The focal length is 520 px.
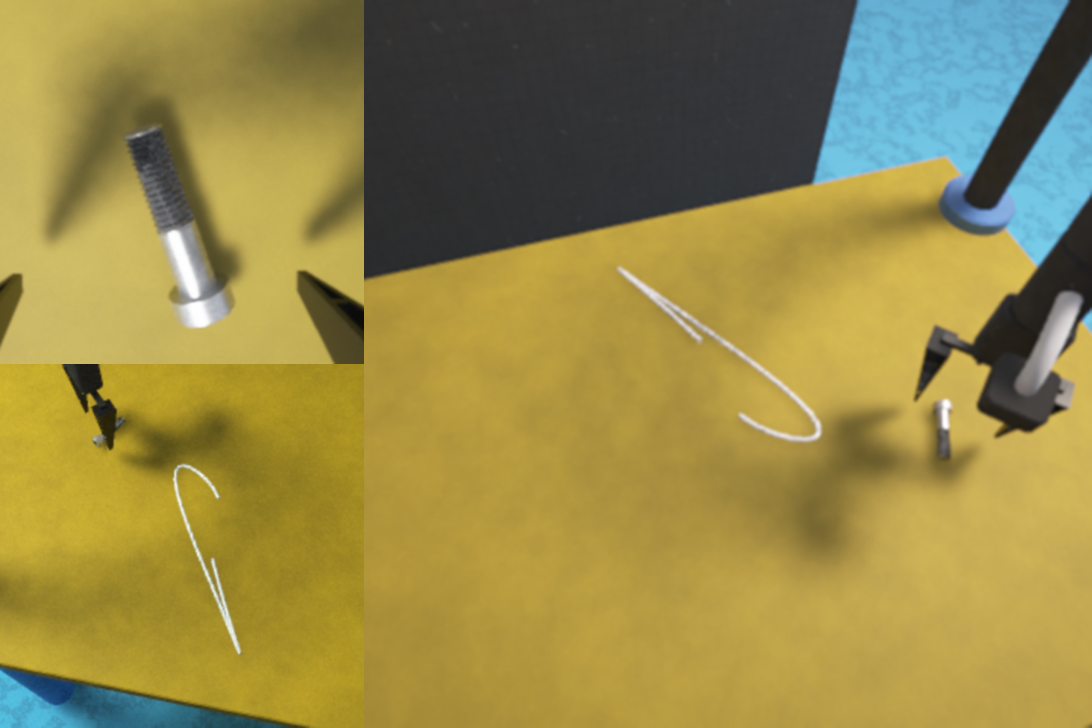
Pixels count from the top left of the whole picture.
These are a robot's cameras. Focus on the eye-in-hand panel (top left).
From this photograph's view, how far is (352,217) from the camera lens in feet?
0.545

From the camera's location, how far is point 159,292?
0.169 m

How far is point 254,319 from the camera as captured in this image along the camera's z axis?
0.173 meters

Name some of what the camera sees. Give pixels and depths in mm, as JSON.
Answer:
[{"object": "bolt", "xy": [179, 233], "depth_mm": 149}]

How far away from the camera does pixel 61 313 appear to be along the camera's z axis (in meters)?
0.169
